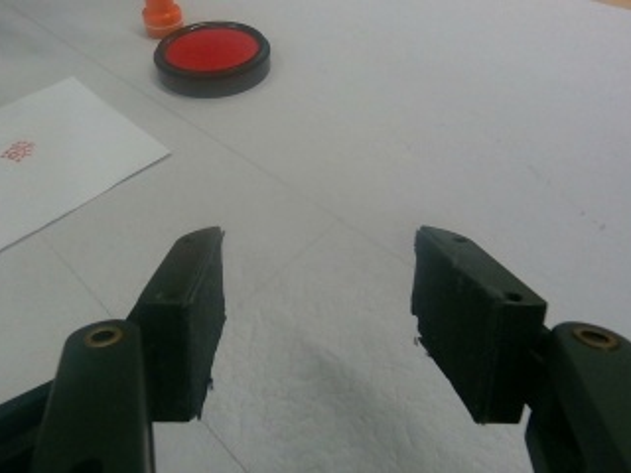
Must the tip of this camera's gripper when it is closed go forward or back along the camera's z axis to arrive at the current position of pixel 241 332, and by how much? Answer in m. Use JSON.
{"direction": "forward", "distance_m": 0.034}

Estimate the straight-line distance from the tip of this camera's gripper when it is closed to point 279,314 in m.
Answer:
0.05

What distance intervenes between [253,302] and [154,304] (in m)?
0.09

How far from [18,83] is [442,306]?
10.92 inches

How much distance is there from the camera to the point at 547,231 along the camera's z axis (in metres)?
0.18

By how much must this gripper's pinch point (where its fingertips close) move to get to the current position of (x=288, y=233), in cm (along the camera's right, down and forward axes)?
(-1.1, -0.8, 6.3)

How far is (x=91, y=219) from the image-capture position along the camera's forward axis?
176 mm

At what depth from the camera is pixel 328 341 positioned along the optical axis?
14.6cm

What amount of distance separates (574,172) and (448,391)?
130 millimetres

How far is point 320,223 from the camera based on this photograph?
7.09 inches

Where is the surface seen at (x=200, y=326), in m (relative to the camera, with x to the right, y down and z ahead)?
(-0.020, 0.016, 0.074)

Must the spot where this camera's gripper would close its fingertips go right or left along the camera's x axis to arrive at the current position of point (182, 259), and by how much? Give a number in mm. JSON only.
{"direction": "left", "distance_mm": 26}

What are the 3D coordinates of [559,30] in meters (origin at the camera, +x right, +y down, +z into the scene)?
(0.162, -0.138, 0.299)

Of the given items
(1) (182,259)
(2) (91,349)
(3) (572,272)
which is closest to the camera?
(2) (91,349)

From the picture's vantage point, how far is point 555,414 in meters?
0.07

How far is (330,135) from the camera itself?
219 millimetres

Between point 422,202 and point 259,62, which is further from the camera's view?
point 259,62

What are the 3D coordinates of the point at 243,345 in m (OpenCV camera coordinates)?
(-0.024, 0.037, 0.143)

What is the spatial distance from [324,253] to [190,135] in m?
0.10

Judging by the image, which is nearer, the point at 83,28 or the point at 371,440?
the point at 371,440

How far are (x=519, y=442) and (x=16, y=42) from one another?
357 mm

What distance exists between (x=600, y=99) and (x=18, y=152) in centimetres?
30.8

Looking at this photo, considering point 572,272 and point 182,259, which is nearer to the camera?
point 182,259

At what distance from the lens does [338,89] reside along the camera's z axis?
246 millimetres

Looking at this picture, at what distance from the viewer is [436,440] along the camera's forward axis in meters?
0.13

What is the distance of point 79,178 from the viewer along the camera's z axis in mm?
192

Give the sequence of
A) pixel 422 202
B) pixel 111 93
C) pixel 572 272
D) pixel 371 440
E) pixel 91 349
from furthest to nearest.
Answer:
pixel 111 93, pixel 422 202, pixel 572 272, pixel 371 440, pixel 91 349
